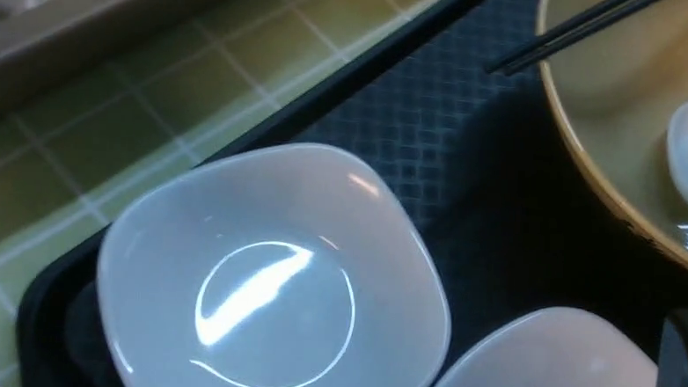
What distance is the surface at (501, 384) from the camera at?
The camera is 32.6 centimeters from the surface at (501, 384).
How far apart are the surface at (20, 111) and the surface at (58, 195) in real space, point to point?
4.6 centimeters or so.
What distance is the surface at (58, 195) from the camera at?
The depth is 35.4 centimeters.
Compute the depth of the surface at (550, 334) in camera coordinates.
Roughly 33.3 centimeters from the viewpoint.
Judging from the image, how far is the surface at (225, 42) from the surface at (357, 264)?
It's about 13.7 centimeters.
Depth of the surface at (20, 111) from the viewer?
The surface at (20, 111) sits about 37.0 centimeters away.
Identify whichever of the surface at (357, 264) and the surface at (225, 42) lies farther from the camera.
The surface at (225, 42) lies farther out.
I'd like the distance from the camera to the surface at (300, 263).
Maybe 34.7 centimeters.
